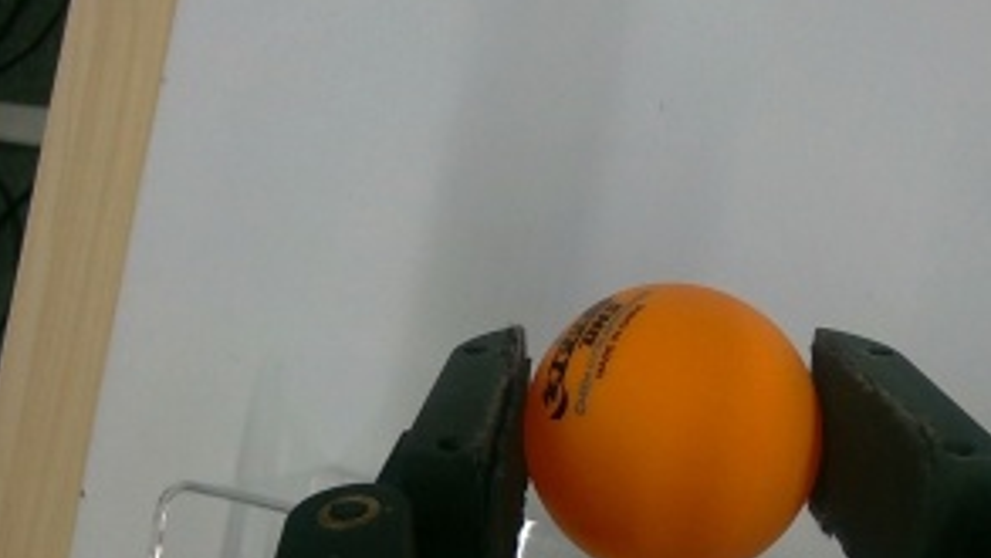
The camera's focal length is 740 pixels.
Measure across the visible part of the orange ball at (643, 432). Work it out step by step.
True size ≈ 3.4 cm
Endpoints: (525, 432), (820, 432)
Apparent size = 820 − 525 = 295 px
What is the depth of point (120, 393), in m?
0.35
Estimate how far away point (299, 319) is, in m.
0.32
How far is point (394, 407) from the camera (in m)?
0.31
